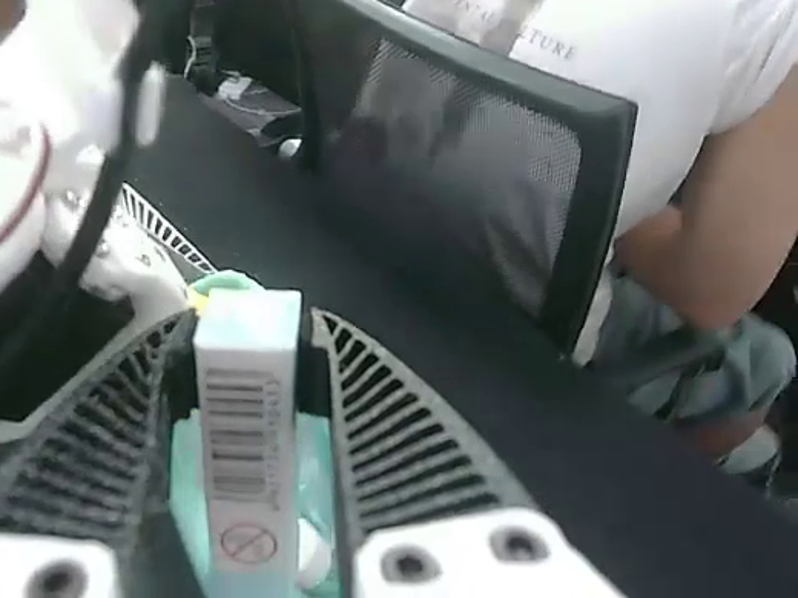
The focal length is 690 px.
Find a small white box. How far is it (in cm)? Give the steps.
Position in the image: (246, 443)
Edge pixels: (202, 442), (294, 444)
Size in pixels = √((294 − 202)² + (444 − 442)²) = 92 px
Physical size ≈ 1.7 cm
Depth = focal length × physical size / size in pixels = 690 × 1.7 / 92 = 12.8 cm
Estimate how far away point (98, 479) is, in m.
0.088
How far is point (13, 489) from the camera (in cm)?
8.5
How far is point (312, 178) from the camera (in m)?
0.571
